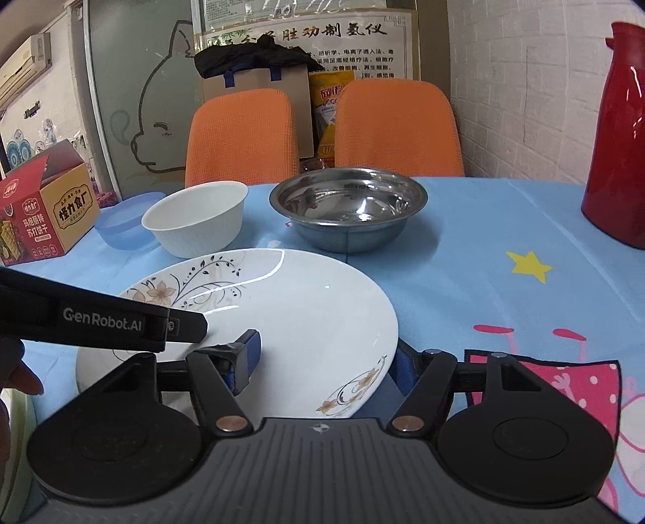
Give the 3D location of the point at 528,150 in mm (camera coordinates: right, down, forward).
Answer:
(517, -284, 589)

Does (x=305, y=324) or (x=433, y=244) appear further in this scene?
(x=433, y=244)

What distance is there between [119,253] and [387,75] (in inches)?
47.19

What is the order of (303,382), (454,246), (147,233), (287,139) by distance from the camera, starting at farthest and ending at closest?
1. (287,139)
2. (147,233)
3. (454,246)
4. (303,382)

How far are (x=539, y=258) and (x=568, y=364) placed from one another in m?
0.125

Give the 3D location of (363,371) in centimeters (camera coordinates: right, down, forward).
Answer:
(1.8, 4.8, 12.7)

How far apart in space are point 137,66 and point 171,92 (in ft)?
0.898

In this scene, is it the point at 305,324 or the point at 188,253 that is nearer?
the point at 305,324

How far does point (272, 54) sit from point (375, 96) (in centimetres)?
45.9

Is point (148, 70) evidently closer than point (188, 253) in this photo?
No

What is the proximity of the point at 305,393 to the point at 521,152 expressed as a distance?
0.800 metres

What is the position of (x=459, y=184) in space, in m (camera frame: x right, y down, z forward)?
(0.194, -0.112, 0.385)

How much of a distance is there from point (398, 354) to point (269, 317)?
0.296 feet

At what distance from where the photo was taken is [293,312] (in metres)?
0.177

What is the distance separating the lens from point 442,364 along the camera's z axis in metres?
0.085

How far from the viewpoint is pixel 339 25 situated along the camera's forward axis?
0.943 m

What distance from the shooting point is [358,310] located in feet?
0.517

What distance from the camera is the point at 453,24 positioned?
83.0cm

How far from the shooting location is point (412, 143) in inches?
30.38

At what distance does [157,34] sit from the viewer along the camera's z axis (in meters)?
0.967

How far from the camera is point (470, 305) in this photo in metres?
0.196

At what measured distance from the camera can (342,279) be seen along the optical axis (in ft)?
0.569

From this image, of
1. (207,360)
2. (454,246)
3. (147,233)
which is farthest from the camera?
(147,233)
